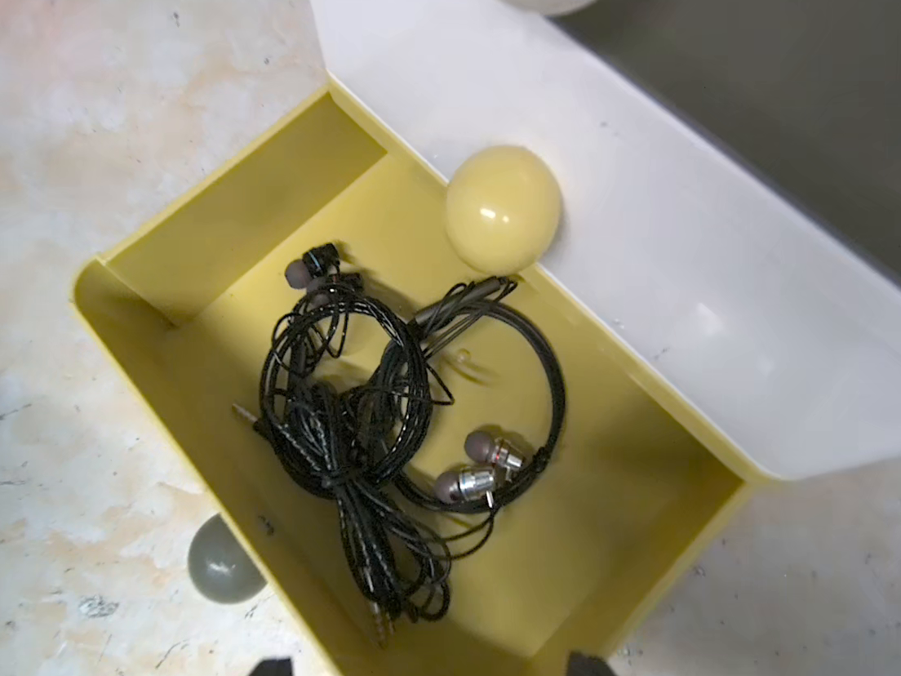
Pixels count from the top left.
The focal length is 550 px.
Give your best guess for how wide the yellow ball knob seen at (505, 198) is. 1.0 in.
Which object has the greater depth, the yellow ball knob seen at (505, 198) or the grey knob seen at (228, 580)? The grey knob.
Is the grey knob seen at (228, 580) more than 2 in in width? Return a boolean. False
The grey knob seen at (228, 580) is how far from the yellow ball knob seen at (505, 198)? 5.3 in.
